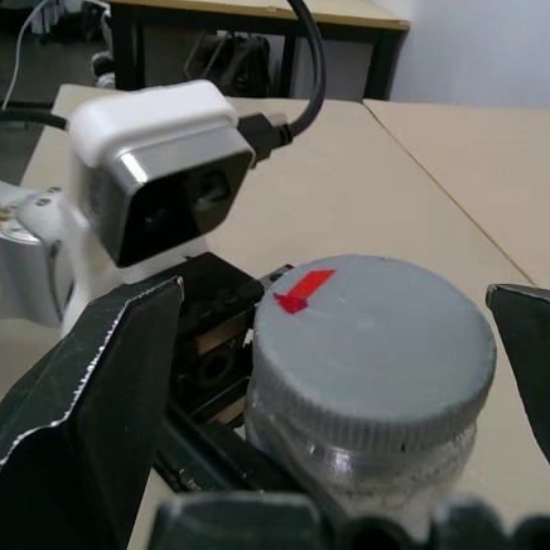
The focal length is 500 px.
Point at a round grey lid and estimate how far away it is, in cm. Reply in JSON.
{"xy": [375, 355], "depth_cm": 8.2}
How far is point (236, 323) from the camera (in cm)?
15.4
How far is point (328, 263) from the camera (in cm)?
9.7
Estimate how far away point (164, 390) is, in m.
0.09
